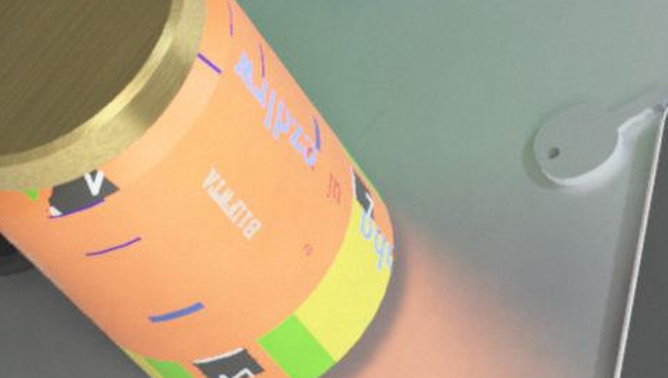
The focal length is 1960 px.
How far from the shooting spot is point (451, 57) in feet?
2.009

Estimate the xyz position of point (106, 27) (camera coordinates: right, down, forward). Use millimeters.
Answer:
(-57, -40, 485)

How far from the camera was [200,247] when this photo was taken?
1.657 ft

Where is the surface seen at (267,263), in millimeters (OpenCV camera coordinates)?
(-18, 20, 521)

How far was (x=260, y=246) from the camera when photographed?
0.517 m

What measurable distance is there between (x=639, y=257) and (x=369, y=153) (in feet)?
0.347

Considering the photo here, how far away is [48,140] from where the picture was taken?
0.471m

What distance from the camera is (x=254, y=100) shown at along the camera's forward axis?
0.502 meters

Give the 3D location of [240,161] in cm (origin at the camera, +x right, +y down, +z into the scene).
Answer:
(-2.4, -0.7, 50.0)

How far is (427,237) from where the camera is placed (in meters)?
0.578

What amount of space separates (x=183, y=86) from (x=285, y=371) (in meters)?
0.106

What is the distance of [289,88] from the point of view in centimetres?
52.7

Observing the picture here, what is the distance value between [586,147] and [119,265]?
0.146 m

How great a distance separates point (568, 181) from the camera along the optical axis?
1.852 ft

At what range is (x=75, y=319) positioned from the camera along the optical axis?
0.619 meters
